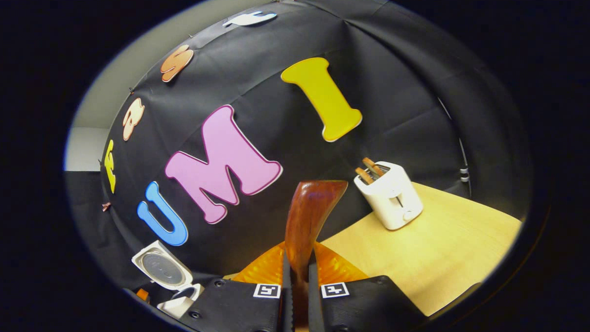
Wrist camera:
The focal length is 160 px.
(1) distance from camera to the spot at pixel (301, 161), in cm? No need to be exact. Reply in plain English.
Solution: The distance between the lens and the spot at pixel (301, 161) is 46 cm.
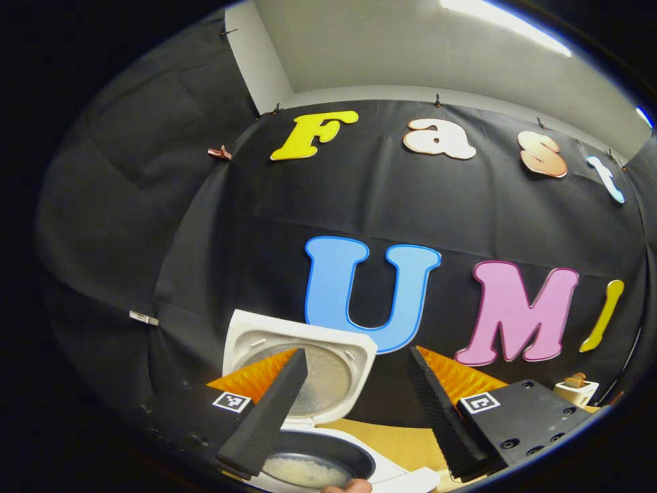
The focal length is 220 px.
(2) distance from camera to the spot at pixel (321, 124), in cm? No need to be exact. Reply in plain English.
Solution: The distance between the lens and the spot at pixel (321, 124) is 79 cm.
